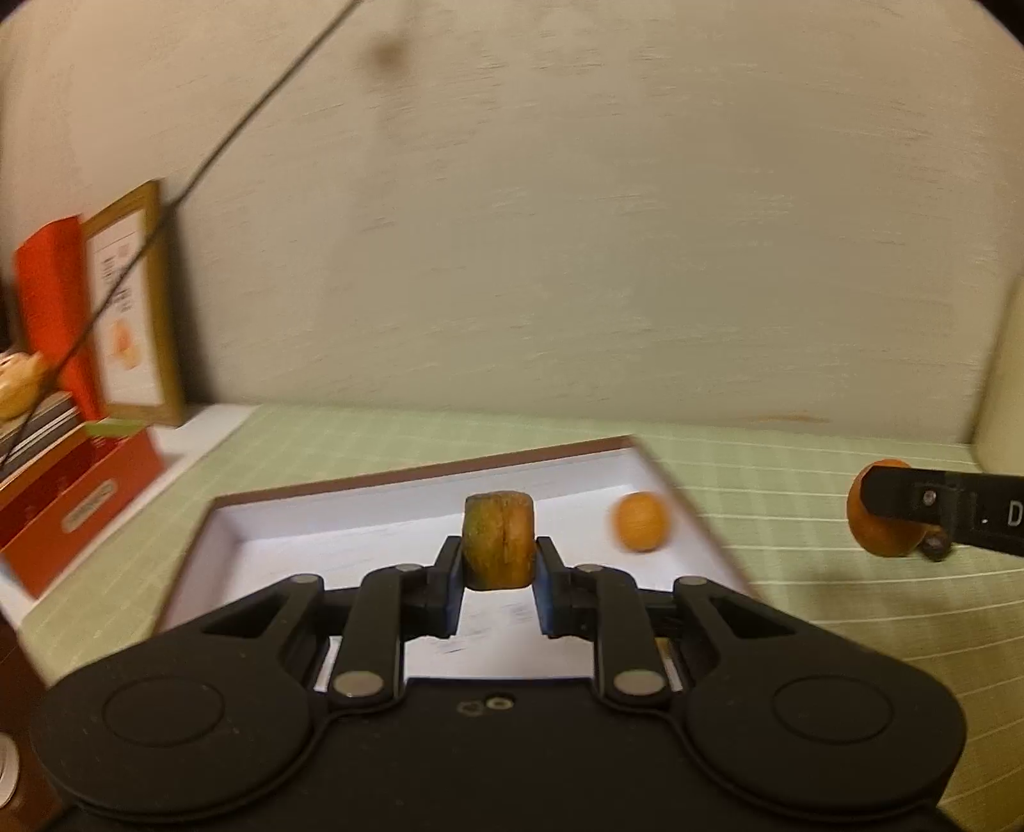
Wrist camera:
For the loose orange fruit at (640,520) to get to the white box at (359,512), it must be dragged across the image to the left.
Pushing the small fruit at (498,539) to the white box at (359,512) moves it, in depth from the camera, farther
toward the small fruit at (498,539), the camera-relative depth direction for the loose orange fruit at (640,520): closer
